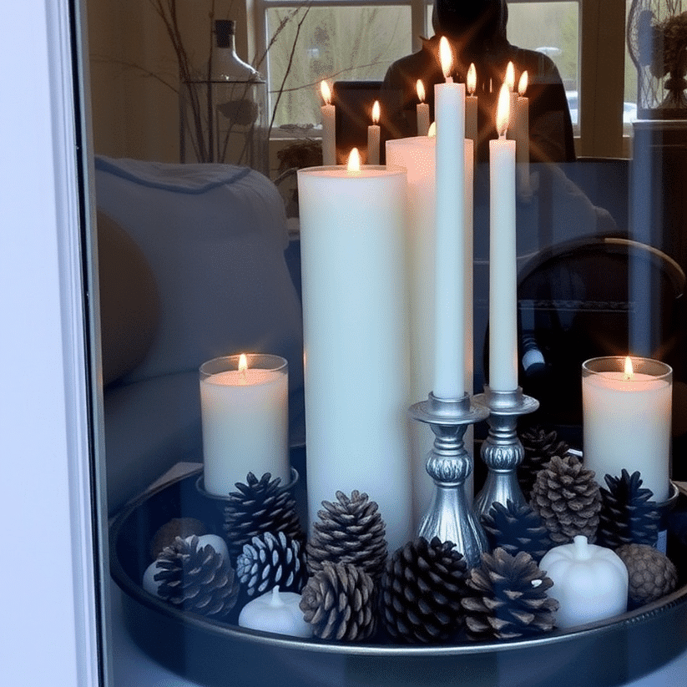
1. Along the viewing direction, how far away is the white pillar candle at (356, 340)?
93.0 centimeters
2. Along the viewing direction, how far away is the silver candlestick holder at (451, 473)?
88.2 centimeters
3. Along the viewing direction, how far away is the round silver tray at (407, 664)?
83.0 centimeters
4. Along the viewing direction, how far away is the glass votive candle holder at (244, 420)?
99.7 centimeters
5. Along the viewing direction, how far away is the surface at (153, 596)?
89.4 centimeters
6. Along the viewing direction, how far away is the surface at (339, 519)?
90.7 centimeters
